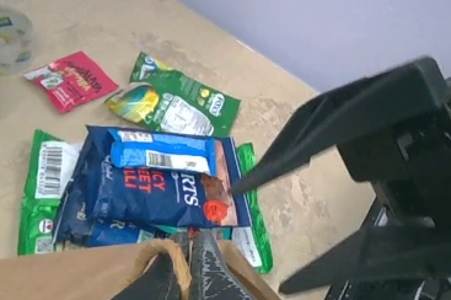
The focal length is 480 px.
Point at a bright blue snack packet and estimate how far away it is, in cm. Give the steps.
Pixel: (137, 149)
Opposite edges: (112, 147), (215, 155)
Apparent span = sqrt((215 - 112)**2 + (155 - 147)**2) = 103 px
Real span ~ 12.7 cm
Depth = focal length * real span / apparent span = 480 * 12.7 / 103 = 59.2 cm
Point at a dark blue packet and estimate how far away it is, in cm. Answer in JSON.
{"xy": [148, 196], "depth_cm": 52.5}
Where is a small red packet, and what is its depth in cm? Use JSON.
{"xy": [74, 81], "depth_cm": 68.0}
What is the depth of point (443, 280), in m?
0.637
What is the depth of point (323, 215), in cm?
67.6
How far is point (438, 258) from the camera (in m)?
0.231
